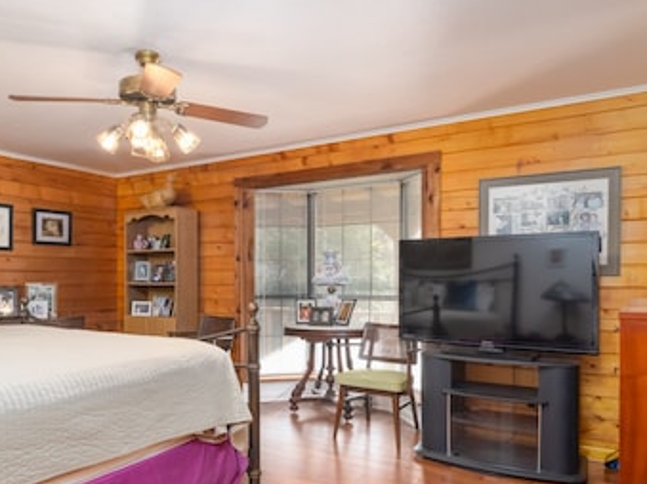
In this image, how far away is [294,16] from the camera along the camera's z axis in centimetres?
235

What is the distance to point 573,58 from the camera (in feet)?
9.79

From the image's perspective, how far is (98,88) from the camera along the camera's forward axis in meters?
3.00

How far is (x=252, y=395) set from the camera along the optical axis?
8.52 feet

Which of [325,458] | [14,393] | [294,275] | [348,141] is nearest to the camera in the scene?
[14,393]

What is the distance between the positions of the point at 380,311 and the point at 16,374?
170 inches

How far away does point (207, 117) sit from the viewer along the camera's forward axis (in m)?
2.60

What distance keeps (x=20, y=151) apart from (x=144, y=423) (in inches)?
136

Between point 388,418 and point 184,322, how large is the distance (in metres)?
2.03

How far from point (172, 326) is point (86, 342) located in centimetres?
241

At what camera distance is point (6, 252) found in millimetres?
4378

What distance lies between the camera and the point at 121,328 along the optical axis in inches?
212

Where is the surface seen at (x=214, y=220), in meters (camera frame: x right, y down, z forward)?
(-1.04, -0.19, 4.97)

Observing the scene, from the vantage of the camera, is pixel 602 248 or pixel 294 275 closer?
pixel 602 248

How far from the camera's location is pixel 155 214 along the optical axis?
16.5 ft

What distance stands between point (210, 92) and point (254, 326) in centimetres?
146

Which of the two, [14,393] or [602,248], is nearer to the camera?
[14,393]

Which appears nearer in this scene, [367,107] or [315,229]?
[367,107]

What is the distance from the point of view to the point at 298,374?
5928 mm

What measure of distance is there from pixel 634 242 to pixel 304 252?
132 inches

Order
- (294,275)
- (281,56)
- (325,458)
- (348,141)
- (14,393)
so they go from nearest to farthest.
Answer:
(14,393) → (281,56) → (325,458) → (348,141) → (294,275)

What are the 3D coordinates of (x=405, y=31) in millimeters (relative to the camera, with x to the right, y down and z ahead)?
(348, -935, 2557)

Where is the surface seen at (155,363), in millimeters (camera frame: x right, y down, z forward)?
(-693, 497, 2100)
